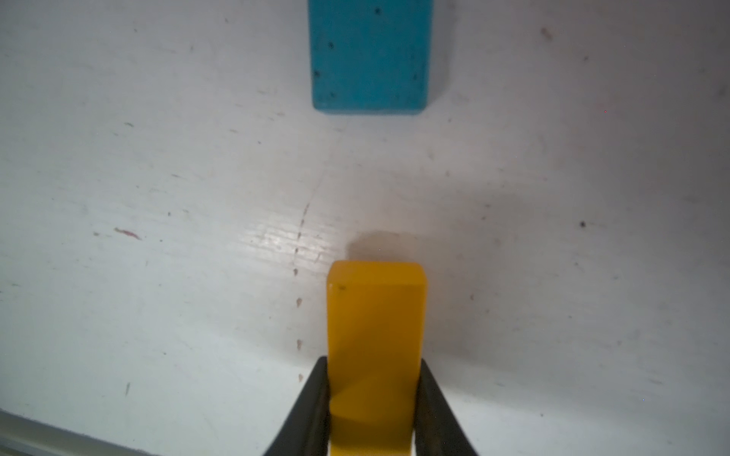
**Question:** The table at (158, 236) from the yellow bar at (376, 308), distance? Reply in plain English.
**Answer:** Around 0.08 meters.

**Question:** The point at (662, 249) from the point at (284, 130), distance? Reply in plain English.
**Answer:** Around 0.12 meters.

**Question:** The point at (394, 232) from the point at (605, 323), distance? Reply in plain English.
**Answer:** Around 0.08 meters.

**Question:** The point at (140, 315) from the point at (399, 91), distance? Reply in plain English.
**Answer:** Around 0.13 meters.

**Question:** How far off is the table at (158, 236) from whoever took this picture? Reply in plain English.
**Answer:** 0.09 meters or so.

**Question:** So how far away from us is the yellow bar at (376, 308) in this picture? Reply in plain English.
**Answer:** Around 0.07 meters.

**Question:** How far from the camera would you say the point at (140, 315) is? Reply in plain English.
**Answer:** Roughly 0.11 meters from the viewpoint.

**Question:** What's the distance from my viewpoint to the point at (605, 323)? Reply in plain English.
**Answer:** Approximately 0.09 meters.

